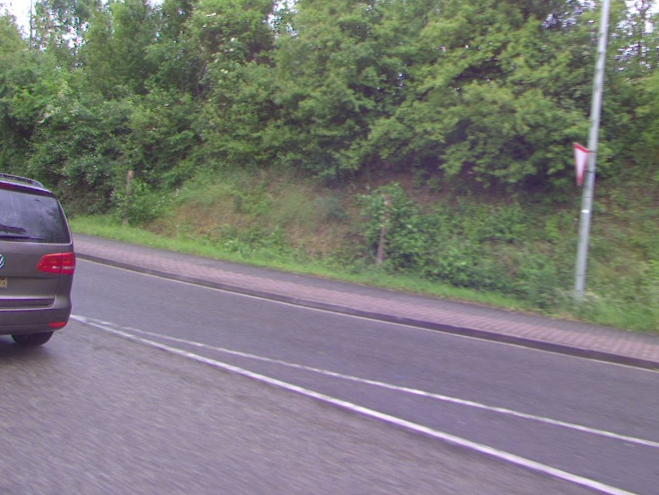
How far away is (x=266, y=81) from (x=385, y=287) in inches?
314

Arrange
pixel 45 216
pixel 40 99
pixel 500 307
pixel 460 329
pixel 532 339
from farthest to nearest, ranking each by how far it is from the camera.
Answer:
pixel 40 99, pixel 500 307, pixel 460 329, pixel 532 339, pixel 45 216

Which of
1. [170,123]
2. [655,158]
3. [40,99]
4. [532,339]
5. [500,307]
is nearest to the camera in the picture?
[532,339]

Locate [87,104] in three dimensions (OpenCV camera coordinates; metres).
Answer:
(-8.42, -4.89, 23.12)

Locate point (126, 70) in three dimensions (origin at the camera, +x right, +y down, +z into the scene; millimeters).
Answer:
(-7447, -6389, 24149)

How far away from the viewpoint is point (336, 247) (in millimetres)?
16056

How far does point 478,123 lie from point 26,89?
678 inches

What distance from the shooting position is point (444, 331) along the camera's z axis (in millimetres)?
9425

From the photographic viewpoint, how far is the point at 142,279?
12485 millimetres

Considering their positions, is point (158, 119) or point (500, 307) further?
point (158, 119)

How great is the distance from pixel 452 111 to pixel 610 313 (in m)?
5.72

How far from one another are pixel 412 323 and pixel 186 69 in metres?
15.6

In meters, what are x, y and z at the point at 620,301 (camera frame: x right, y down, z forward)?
(5.76, 1.03, 11.38)

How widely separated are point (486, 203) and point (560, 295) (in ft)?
11.6

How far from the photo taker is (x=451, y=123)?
13861 mm

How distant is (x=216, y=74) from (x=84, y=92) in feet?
20.8

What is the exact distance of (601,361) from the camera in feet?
26.8

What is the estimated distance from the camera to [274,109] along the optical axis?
2053 cm

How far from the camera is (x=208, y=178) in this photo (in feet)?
65.5

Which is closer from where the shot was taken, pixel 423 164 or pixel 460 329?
pixel 460 329

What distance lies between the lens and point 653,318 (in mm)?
10704

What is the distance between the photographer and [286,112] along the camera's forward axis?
57.7 ft

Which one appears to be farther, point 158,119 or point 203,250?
point 158,119
